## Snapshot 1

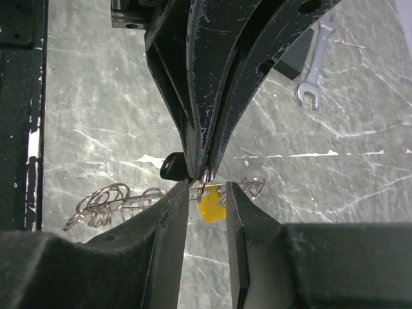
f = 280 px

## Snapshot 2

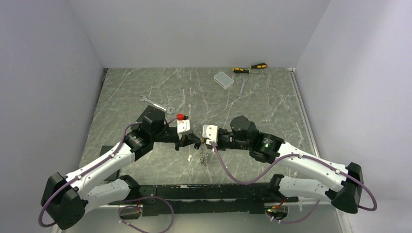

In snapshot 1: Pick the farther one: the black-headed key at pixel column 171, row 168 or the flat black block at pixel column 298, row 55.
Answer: the flat black block
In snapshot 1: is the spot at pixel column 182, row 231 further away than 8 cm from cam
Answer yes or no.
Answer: yes
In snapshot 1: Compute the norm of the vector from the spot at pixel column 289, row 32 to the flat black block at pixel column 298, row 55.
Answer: 38.6 cm
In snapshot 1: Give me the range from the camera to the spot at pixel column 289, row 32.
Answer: 10.4 cm
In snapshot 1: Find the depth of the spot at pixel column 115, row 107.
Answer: 36.0 cm
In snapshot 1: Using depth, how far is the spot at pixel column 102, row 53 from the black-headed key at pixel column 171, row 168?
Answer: 24.6 cm
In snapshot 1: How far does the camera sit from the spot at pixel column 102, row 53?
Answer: 37.1 cm
